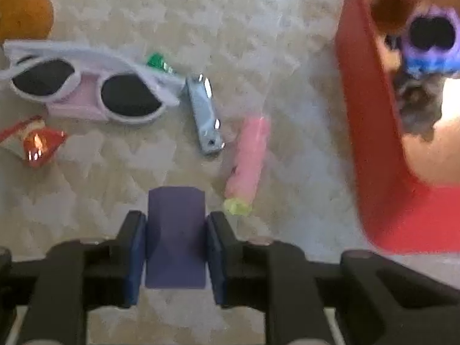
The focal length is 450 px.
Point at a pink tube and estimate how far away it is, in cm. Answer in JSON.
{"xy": [253, 138], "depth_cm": 25.2}
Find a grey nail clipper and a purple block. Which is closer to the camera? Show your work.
Grey nail clipper: pixel (199, 88), depth ≈ 28.3 cm
Purple block: pixel (175, 209), depth ≈ 13.5 cm
Compare the depths: 13.5 < 28.3
Closer: purple block
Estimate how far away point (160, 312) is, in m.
0.205
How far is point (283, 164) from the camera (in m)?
0.257
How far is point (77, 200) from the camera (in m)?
0.248
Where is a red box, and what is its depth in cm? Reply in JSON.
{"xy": [453, 193], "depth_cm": 16.9}
